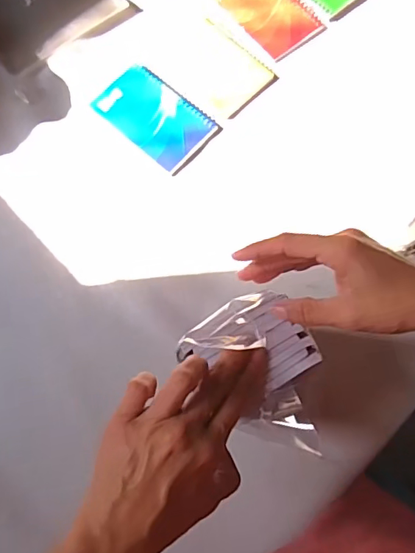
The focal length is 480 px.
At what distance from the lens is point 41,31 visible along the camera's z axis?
55.0 centimetres

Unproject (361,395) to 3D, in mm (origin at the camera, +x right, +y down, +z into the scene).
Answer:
(144, 112, 474)

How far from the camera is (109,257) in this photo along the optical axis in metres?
0.494

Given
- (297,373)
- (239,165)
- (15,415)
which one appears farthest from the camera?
(239,165)

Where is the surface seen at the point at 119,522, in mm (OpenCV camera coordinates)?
(-52, 142, 280)

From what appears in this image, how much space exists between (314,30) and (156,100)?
0.211 meters

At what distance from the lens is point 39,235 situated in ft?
1.626

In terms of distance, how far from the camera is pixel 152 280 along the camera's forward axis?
19.26 inches

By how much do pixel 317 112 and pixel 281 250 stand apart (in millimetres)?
272

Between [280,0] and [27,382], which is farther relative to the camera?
[280,0]

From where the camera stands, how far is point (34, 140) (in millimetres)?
516

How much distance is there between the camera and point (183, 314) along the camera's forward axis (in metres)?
0.483

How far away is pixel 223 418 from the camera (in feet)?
1.023

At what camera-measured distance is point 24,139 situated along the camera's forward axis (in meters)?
0.516

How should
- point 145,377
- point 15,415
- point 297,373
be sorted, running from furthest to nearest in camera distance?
1. point 15,415
2. point 297,373
3. point 145,377

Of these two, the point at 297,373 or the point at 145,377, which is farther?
the point at 297,373

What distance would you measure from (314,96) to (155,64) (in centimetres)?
18.6

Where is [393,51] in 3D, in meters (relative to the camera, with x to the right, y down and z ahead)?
(0.213, -0.261, 0.566)

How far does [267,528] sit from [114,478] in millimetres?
225

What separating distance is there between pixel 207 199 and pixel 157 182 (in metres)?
0.058

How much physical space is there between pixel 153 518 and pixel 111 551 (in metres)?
0.029

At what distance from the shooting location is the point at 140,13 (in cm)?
56.8

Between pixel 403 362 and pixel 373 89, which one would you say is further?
pixel 373 89
